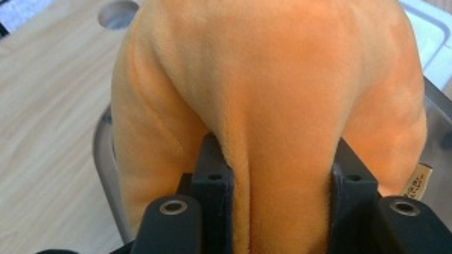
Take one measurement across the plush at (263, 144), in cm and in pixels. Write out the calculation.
Real size: about 11.3 cm
Endpoints: (114, 144), (422, 144)
Apparent size = 422 - 114 = 308 px
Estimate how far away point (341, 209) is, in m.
0.079
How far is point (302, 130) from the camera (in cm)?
8.1
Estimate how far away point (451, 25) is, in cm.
35.8
